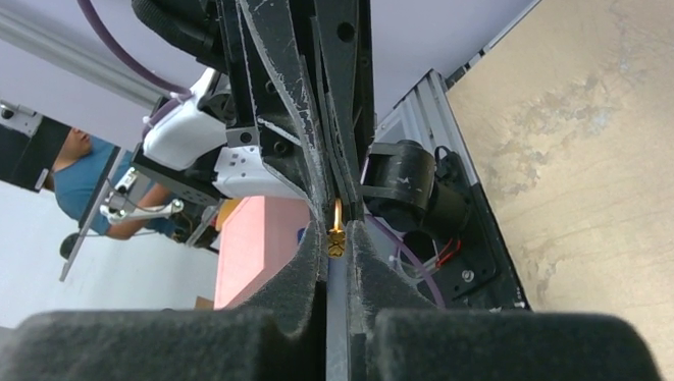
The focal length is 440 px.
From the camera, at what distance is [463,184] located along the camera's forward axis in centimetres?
57.0

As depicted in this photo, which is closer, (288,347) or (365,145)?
(288,347)

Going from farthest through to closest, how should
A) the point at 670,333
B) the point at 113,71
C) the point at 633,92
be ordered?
the point at 113,71
the point at 633,92
the point at 670,333

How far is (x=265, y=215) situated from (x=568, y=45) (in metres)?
0.540

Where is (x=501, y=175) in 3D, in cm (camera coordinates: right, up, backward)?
(19.9, 1.8, -53.3)

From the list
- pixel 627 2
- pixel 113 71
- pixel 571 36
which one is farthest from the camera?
pixel 113 71

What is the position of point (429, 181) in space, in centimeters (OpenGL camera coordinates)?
(10.1, 1.0, -48.1)

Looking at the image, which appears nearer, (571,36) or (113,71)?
(571,36)

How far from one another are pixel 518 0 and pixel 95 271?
8.808 feet

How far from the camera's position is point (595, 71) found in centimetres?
47.5

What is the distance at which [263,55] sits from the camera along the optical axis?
0.590ft

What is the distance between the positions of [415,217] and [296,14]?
12.83 inches

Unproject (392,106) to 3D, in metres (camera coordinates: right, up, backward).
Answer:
(0.099, 0.152, -0.795)

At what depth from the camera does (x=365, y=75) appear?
21.8cm

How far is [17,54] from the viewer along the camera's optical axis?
0.697m

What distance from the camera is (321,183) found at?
0.526 ft

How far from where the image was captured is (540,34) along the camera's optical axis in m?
0.568

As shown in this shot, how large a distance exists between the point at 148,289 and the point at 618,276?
2785 millimetres

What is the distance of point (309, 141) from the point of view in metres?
0.166

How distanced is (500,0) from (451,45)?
0.312 ft

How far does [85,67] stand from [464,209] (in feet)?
2.044

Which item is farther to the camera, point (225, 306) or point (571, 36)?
point (225, 306)

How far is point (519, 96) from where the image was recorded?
1.828ft
